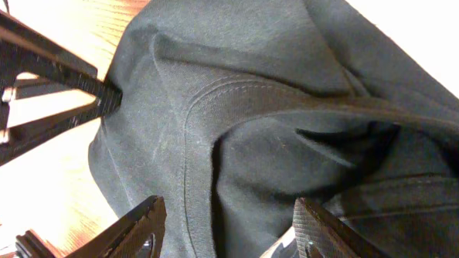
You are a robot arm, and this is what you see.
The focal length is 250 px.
Q1. How long is a straight line from the fingertips to the black garment at x=281, y=110?
a) 60 millimetres
b) 96 millimetres
A1. a) 60 millimetres

